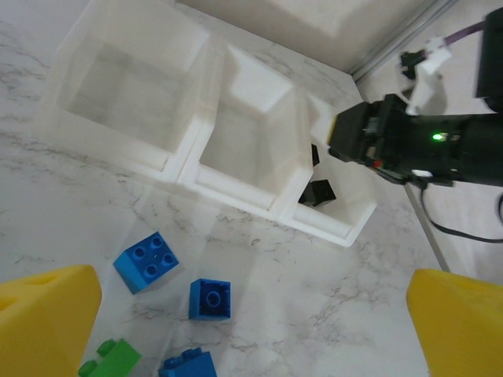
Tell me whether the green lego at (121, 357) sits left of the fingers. Yep
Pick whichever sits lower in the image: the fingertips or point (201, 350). Point (201, 350)
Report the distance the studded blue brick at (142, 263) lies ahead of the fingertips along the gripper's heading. ~0.103 m
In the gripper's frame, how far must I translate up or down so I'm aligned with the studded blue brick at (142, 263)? Down 0.091 m
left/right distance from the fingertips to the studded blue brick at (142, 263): Left 0.084 m
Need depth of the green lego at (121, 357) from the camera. ~0.203 m
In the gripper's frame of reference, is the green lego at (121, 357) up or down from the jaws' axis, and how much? Down 0.126 m
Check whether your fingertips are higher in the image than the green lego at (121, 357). Yep
